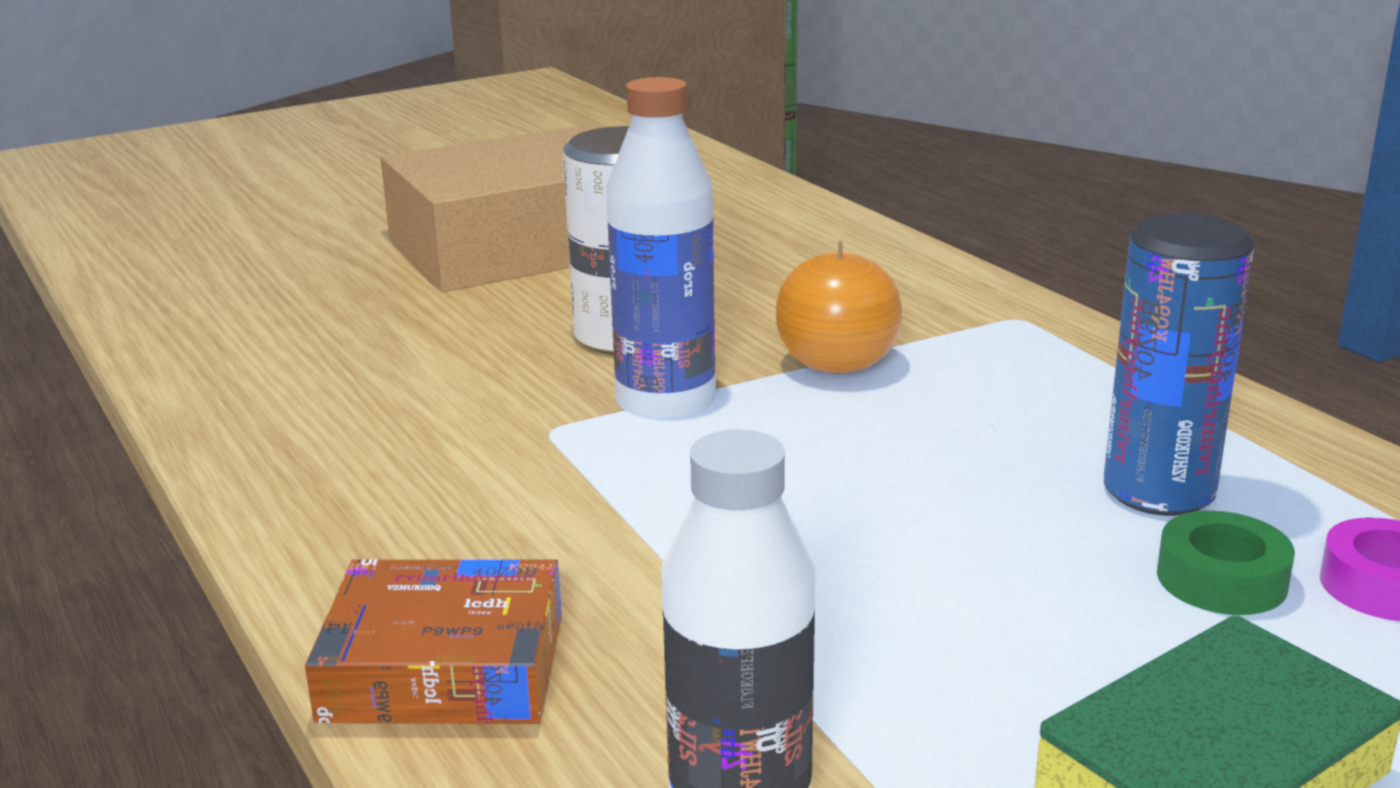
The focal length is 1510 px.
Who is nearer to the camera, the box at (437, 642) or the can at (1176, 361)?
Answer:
box
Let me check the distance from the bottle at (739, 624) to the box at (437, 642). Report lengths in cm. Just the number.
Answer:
15.8
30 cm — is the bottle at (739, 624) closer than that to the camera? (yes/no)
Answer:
no
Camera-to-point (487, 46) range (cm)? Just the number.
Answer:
192.1
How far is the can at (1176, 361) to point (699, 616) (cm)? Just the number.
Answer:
30.2
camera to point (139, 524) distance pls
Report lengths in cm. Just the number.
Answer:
217.8
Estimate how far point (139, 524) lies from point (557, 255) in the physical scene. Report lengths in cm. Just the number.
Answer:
139.2
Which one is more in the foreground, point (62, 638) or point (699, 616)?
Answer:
point (699, 616)
